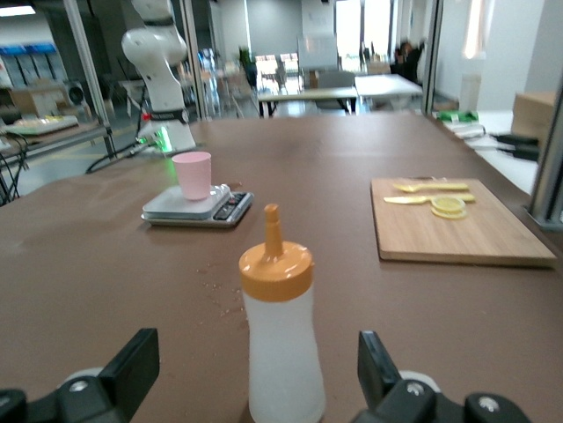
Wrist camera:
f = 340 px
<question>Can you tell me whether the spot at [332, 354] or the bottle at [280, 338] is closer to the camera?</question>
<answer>The bottle at [280, 338]</answer>
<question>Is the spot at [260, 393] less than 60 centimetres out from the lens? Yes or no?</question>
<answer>Yes</answer>
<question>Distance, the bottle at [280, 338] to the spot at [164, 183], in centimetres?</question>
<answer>~76.4 centimetres</answer>
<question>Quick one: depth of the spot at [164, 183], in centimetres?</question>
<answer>~91.7 centimetres</answer>
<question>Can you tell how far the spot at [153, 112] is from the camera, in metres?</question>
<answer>~1.166 metres</answer>
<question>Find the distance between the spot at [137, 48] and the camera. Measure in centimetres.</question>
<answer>~101.5 centimetres</answer>
